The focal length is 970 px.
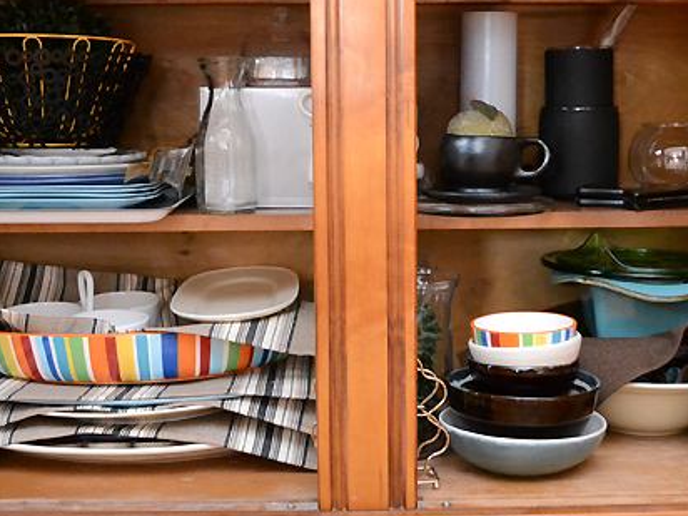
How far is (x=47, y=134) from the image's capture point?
132cm

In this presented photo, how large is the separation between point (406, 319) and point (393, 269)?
0.06 m

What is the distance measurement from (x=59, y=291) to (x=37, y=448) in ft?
1.12

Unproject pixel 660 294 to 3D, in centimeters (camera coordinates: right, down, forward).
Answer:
(44, 5, 135)

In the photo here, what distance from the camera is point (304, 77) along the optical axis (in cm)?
137

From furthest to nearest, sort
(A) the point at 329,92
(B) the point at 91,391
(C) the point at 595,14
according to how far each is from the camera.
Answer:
1. (C) the point at 595,14
2. (B) the point at 91,391
3. (A) the point at 329,92

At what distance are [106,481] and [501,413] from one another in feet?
1.64

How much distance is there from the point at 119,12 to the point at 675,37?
0.87 metres

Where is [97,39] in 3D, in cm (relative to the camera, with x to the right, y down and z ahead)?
(-32, -29, 128)

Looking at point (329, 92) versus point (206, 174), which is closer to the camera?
point (329, 92)

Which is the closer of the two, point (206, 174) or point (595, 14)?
point (206, 174)

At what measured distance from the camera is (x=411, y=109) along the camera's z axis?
1079 millimetres

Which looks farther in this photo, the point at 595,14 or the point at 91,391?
the point at 595,14

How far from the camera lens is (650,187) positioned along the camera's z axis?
1.42 metres

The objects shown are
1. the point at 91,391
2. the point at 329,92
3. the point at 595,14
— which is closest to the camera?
the point at 329,92

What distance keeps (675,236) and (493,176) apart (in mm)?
454

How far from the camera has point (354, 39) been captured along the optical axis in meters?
1.07

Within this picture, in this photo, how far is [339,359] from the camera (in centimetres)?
111

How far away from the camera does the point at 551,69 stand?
144 centimetres

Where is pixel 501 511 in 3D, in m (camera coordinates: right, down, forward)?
(0.18, 0.29, 1.12)

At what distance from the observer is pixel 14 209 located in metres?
1.22

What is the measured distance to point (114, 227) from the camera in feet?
4.05

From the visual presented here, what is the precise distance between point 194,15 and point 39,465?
2.28 feet
